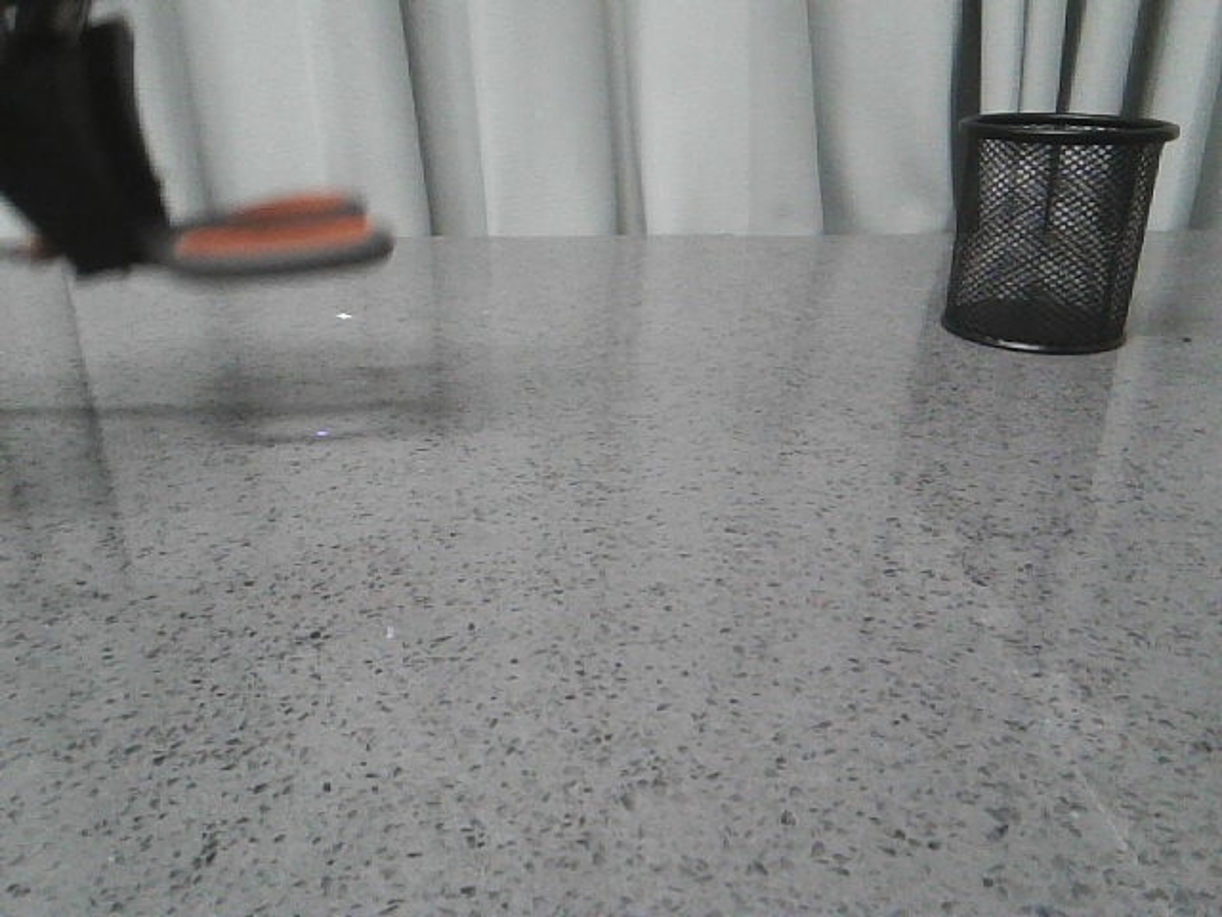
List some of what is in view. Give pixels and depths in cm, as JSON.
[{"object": "black mesh pen bucket", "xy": [1053, 268], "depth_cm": 40.9}]
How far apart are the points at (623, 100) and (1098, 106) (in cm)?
33.8
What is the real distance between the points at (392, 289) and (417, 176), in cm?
8.2
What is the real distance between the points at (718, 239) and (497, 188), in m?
0.162
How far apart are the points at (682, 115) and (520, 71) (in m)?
0.114
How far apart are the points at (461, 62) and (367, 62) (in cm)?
7.2
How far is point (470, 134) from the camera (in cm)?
68.4
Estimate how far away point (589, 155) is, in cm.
66.0
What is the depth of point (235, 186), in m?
0.705
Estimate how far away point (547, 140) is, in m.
0.648
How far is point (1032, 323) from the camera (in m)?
0.423
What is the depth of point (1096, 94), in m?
0.664
